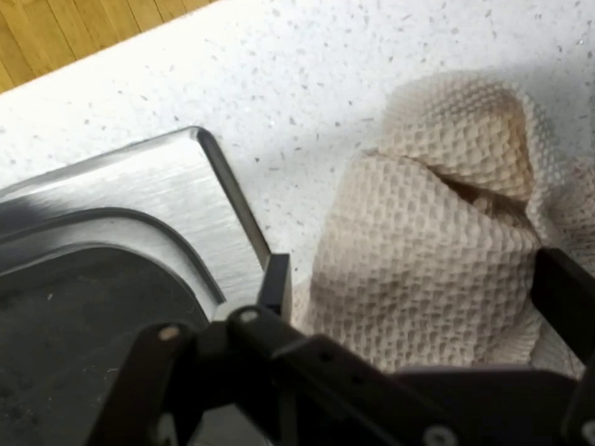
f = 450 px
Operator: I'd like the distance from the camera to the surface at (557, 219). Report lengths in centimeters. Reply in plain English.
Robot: The surface at (557, 219) is at a depth of 15.9 cm.
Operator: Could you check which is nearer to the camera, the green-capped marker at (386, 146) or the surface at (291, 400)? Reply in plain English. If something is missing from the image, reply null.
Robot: null
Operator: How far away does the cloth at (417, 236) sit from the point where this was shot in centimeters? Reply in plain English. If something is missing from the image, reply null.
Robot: The depth of the cloth at (417, 236) is 14.8 cm.
